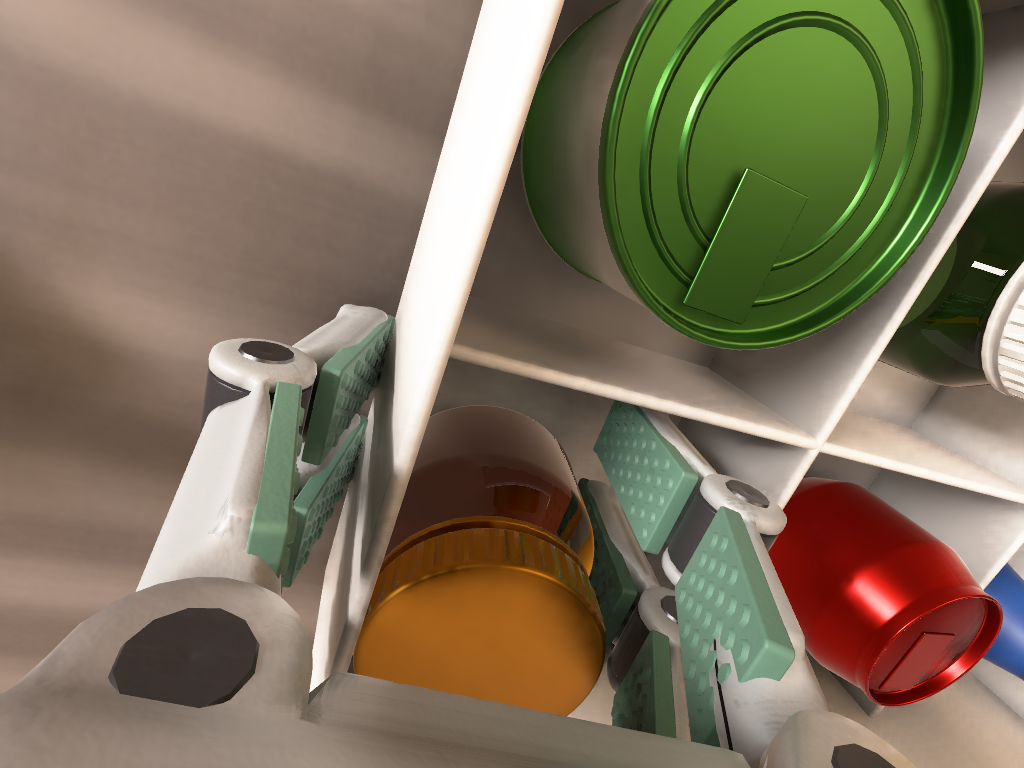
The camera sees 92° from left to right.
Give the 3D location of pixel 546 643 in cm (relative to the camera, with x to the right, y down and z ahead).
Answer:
(0.6, 4.8, 9.1)

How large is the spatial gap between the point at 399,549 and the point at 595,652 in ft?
0.137

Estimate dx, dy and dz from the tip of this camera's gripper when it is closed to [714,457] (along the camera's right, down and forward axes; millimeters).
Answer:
(68, 3, 21)

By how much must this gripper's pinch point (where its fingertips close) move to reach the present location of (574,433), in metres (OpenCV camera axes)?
(0.028, -0.003, 0.032)

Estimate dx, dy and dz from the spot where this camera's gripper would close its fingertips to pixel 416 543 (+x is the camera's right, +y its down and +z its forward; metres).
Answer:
(-0.011, 0.011, -0.032)

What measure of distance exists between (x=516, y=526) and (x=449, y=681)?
0.102 feet

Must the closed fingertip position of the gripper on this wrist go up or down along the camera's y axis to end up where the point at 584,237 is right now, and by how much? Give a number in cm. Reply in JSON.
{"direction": "up", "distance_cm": 4.8}

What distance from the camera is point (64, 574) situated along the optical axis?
0.144 metres

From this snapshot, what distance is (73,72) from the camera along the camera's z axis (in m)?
0.100

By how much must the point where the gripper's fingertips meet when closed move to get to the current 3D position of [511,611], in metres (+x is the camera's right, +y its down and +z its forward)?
(0.007, 0.021, -0.040)

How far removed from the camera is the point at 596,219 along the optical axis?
8.5 centimetres

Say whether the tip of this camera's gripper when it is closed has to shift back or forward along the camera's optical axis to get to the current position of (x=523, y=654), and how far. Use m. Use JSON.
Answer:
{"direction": "back", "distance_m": 0.036}

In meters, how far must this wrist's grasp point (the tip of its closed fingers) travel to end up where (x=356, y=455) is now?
0.036

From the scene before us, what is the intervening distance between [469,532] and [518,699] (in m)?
0.035

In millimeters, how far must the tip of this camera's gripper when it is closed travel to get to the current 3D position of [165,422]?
86

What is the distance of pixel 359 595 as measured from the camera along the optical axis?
82 mm

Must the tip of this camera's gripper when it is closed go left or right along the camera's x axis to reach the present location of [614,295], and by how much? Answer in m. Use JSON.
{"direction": "right", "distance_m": 0.037}

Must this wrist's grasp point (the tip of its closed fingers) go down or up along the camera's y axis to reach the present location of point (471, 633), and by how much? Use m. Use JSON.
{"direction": "down", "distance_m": 0.026}

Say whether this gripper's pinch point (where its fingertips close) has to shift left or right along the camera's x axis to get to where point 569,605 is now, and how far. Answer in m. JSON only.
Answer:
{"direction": "right", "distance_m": 0.018}

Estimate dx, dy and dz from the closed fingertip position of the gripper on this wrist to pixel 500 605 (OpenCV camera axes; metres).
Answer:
(0.005, 0.020, -0.040)
